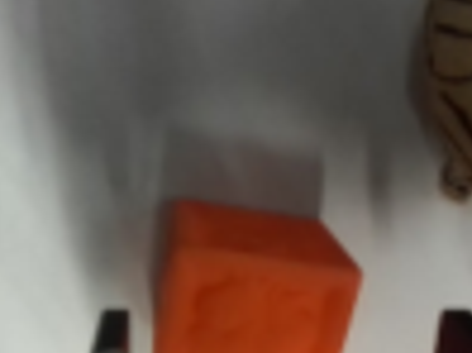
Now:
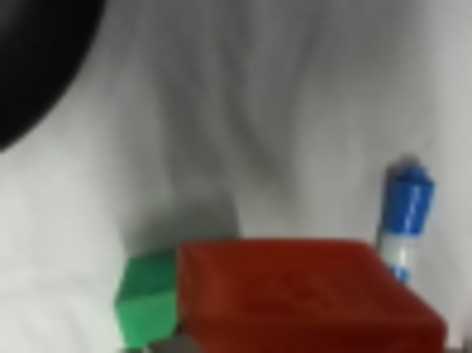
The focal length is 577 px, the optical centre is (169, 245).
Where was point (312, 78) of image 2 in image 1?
hidden
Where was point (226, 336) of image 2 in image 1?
moved
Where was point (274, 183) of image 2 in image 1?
out of view
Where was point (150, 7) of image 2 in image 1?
[0, 228]
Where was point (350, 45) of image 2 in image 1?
hidden
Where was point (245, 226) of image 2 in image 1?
out of view
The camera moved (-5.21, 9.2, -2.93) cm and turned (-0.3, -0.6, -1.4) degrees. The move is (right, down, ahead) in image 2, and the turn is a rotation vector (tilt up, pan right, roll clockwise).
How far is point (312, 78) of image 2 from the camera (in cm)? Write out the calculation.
In image 1: hidden, so can't triangulate
Estimated depth ≈ 25.2 cm
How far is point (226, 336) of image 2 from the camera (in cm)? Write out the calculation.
In image 1: it moved, so can't triangulate
Estimated depth ≈ 11.7 cm
